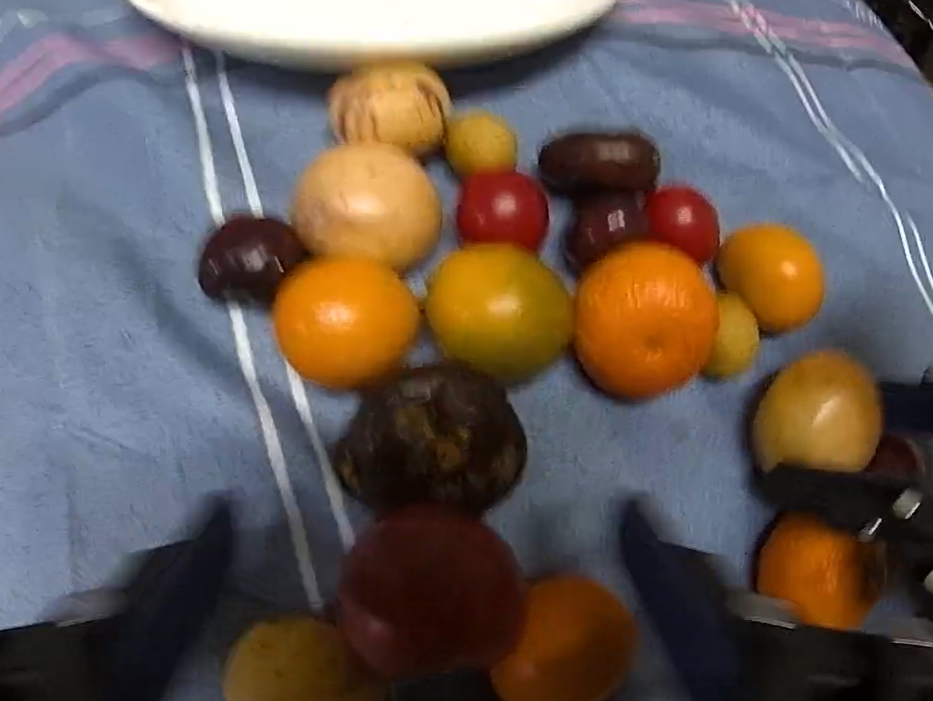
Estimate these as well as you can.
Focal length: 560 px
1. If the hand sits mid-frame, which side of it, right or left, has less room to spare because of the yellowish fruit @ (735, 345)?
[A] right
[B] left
A
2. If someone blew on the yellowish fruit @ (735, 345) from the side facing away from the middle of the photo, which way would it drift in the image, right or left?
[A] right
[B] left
B
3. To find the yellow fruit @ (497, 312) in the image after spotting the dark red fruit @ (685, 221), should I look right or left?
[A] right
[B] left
B
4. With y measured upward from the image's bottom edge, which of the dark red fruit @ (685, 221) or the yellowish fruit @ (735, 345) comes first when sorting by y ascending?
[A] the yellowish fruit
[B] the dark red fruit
A
